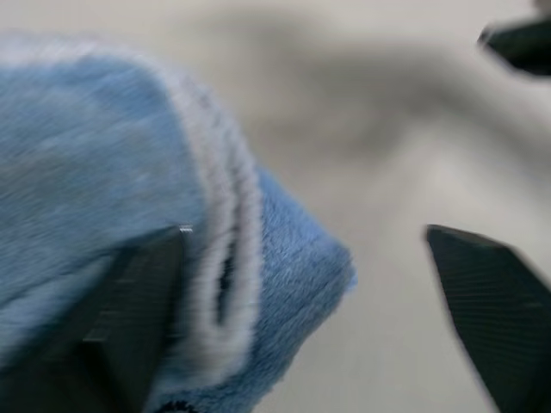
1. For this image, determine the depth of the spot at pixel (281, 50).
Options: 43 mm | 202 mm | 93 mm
202 mm
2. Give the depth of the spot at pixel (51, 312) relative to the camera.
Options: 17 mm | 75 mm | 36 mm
75 mm
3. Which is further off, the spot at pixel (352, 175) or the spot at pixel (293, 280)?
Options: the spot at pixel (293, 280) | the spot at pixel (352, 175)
the spot at pixel (352, 175)
